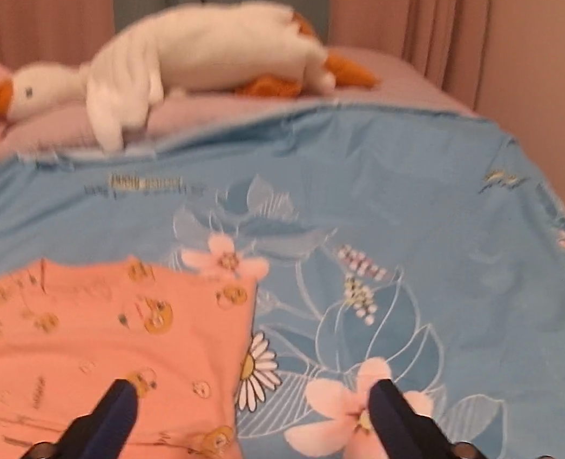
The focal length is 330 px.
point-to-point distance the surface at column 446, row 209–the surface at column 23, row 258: 56 cm.
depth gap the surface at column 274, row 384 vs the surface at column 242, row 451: 4 cm.
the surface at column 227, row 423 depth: 19 cm.
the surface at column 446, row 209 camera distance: 44 cm.
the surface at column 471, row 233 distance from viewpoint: 40 cm.
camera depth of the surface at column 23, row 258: 32 cm.
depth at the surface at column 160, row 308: 27 cm.
